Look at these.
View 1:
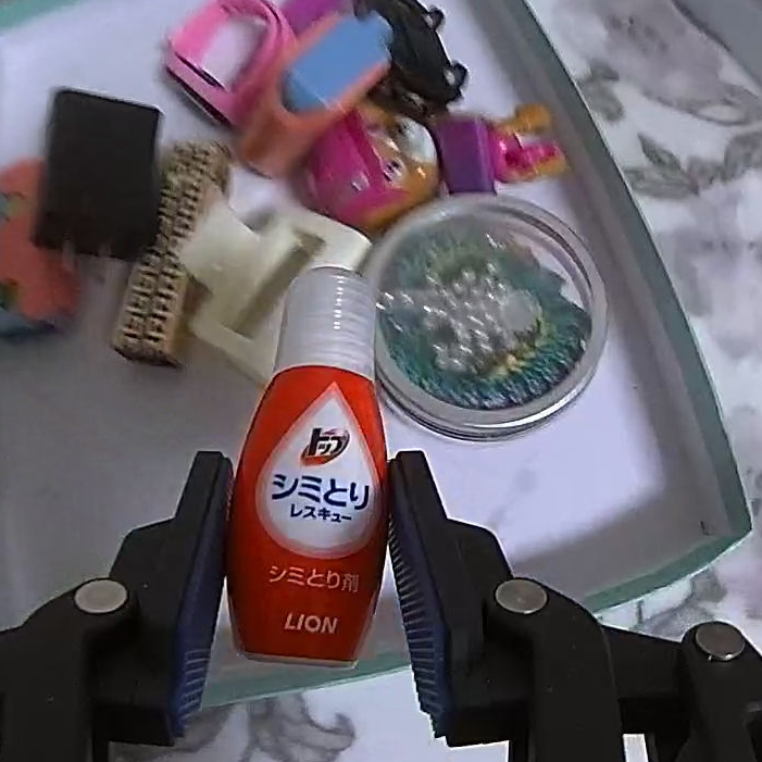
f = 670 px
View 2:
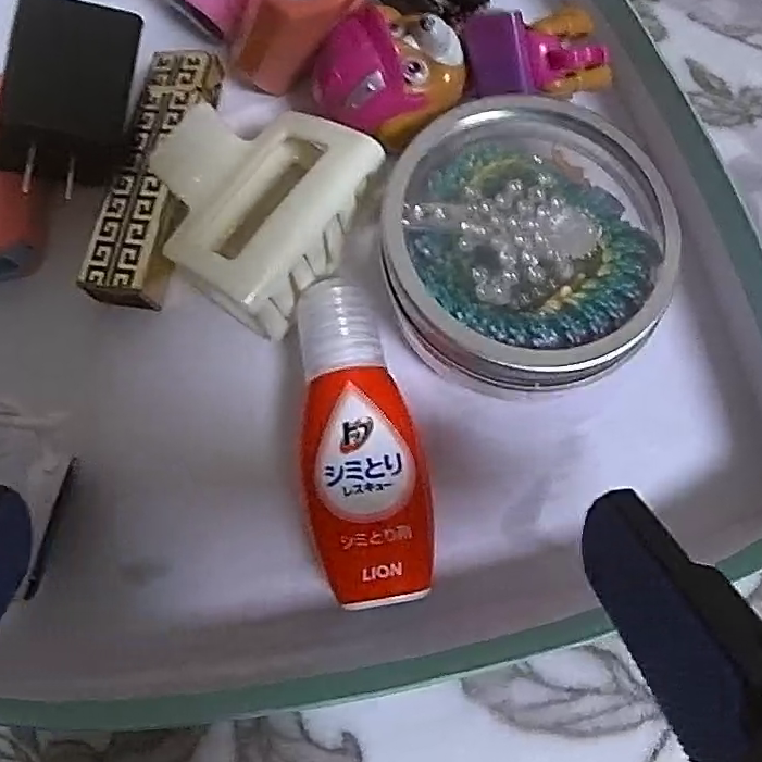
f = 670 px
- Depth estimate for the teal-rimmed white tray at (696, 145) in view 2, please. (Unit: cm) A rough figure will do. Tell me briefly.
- 15 cm, roughly.
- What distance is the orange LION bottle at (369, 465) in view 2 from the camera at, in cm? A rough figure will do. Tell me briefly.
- The depth is 14 cm.
